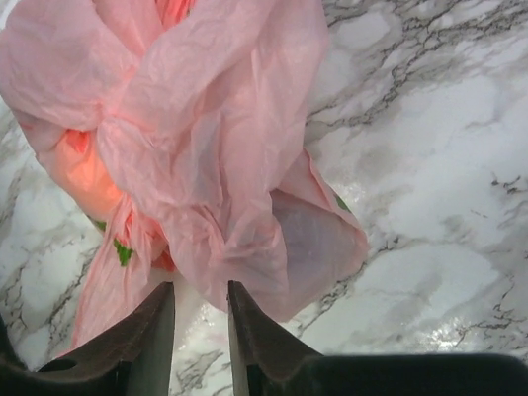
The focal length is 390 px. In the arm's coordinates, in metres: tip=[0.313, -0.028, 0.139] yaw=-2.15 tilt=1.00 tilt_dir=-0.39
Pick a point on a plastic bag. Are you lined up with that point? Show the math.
Plastic bag: pixel (161, 113)
Going straight down, the gripper lands at: (223, 289)
Offset right in the picture ≈ -0.017 m
Offset up in the picture ≈ 0.073 m
Picture right, in the arm's axes = (cos(yaw), sin(yaw)) = (cos(-2.15), sin(-2.15)) = (-0.547, -0.837)
Picture up, in the arm's axes = (-sin(yaw), cos(yaw)) = (0.837, -0.547)
Move = offset right × picture right + offset up × picture up = -0.017 × (-0.547, -0.837) + 0.073 × (0.837, -0.547) = (0.070, -0.026) m
New position = tip + move = (0.313, -0.028) + (0.070, -0.026) = (0.383, -0.054) m
Length of the move = √(0.070² + (-0.026)²) = 0.075 m
Lined up (within 0.02 m)? 0.075 ≥ 0.02, so no
